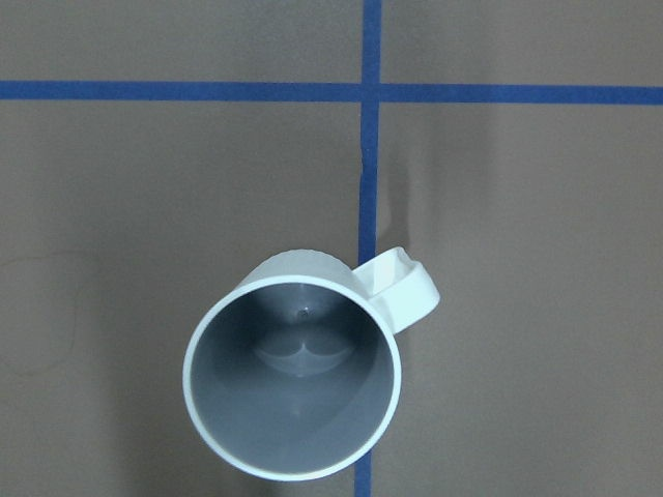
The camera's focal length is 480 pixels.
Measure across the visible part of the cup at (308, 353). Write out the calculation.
Actual size ≈ 8.0 cm
Endpoints: (208, 313), (399, 390)
Size in the image = √((399 − 208)² + (390 − 313)²) = 206 px
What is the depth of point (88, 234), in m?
0.272
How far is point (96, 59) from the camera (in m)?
0.260
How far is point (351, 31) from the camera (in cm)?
25.9
